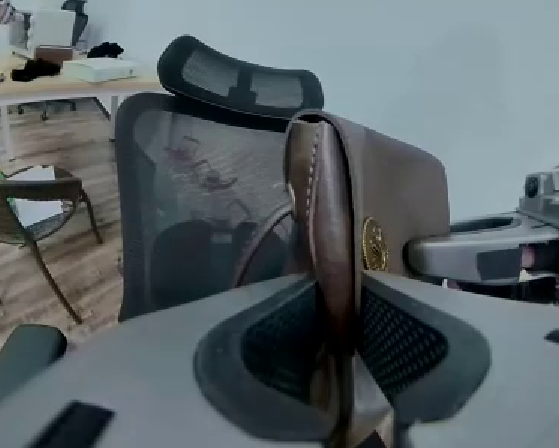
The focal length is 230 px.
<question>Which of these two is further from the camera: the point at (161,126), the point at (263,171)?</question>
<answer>the point at (263,171)</answer>
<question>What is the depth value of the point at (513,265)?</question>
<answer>3.6 in</answer>
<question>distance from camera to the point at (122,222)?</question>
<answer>17.7 in</answer>
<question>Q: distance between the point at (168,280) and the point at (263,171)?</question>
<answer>13.0 in</answer>
